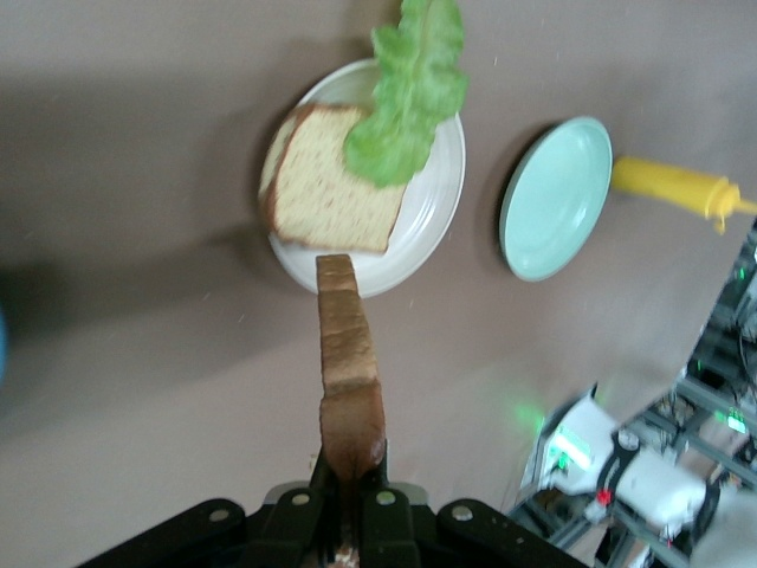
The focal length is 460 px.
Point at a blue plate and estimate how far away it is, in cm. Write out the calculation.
Pixel: (558, 186)
Edge pixels: (518, 275), (591, 118)
Apparent size = √((591 - 518)² + (275 - 118)²) = 173 px
Actual size ≈ 20.5 cm
Distance from the camera = focal length · actual size / apparent size = 460 · 20.5 / 173 = 54.5 cm
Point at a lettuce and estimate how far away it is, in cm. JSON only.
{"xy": [421, 88], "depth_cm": 37.0}
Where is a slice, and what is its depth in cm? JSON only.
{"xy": [319, 206], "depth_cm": 35.5}
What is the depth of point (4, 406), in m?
0.31
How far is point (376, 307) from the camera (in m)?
0.49
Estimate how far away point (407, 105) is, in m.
0.37
